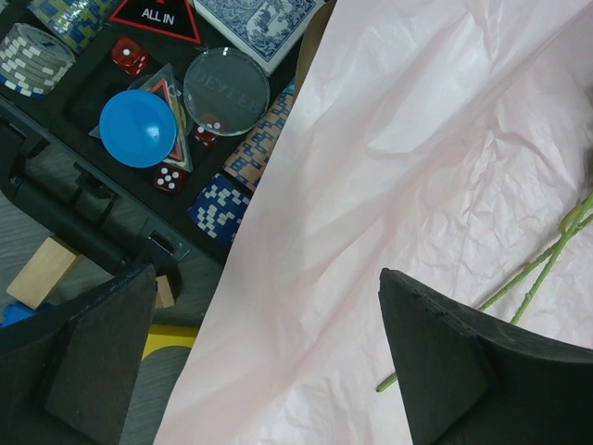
- If the robot pushed the wooden block at (53, 260) sideways toward the yellow block at (165, 336), would it push to the left or right, as seen by the camera?
- Right.
- A scan reads the image's pixels row by row starting from the bottom. Which does it reach first, the yellow block at (165, 336) or the wooden block at (53, 260)?
- The yellow block.
- A point one quarter of the way from the yellow block at (165, 336) toward the wooden block at (53, 260) lies on which side of the yellow block at (165, 336), right or left?
- Left.
